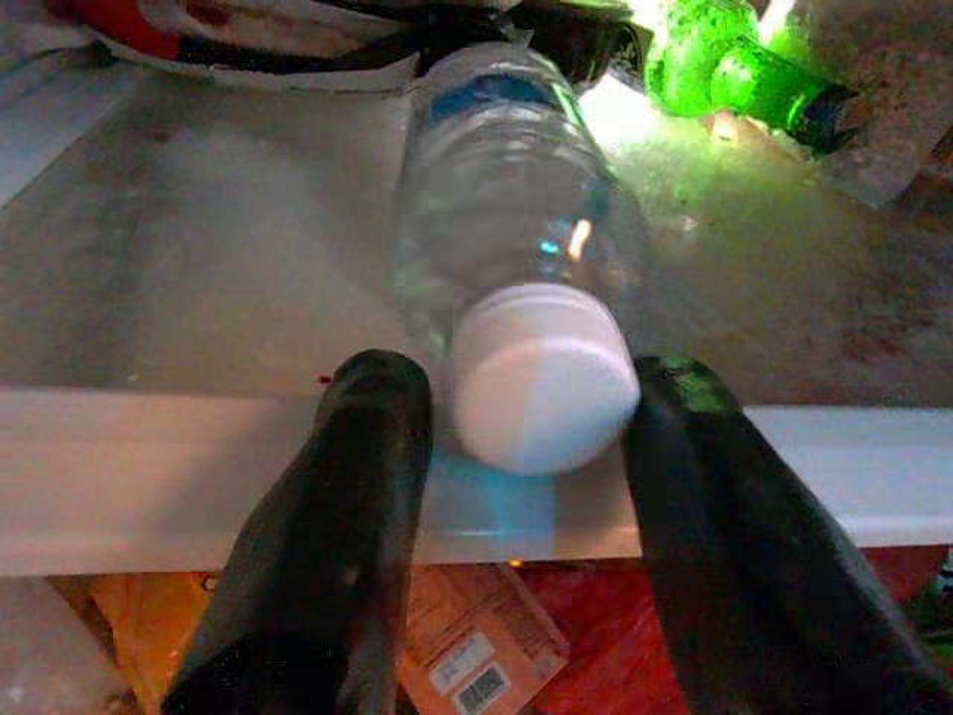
Q: width of the white cap? Tell me briefly.
A: Width-wise, the white cap comes in at 0.026 m.
Q: Where along the depth axis is the white cap, counting from the camera? Tell me briefly.
A: The white cap is at a depth of 0.085 m.
Q: Distance of the bottle seen at (709, 66) from the lens? Use a full sentence.
A: The camera sees the bottle seen at (709, 66) at a depth of 0.322 m.
Q: What is the true 3D distance from the bottle seen at (709, 66) to the white cap seen at (541, 364)? Use a full sentence.
A: A straight line from the bottle seen at (709, 66) to the white cap seen at (541, 364) would be 0.305 m long.
